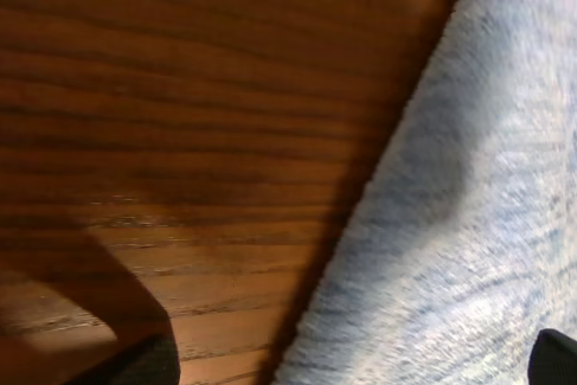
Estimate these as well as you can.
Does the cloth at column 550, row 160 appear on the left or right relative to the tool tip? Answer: Going by the photo, right.
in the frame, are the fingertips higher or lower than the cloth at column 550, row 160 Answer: In the frame, the fingertips appear lower than the cloth at column 550, row 160.
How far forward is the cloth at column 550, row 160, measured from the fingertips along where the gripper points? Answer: 0.092 meters from the fingertips.
